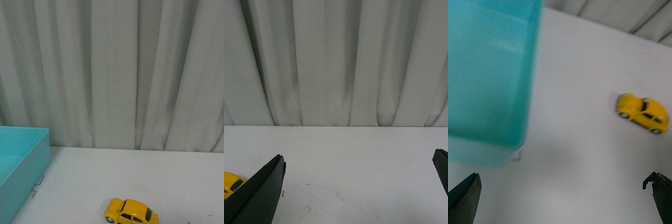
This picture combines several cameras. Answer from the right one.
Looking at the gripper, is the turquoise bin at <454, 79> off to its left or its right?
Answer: From what I can see, left.
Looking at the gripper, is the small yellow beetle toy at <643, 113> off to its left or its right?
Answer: From what I can see, right.
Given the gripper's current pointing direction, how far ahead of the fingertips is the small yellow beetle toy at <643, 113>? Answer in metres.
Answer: About 0.261 metres along the axis.
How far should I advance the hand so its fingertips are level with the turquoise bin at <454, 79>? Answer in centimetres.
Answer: Approximately 24.7 centimetres.
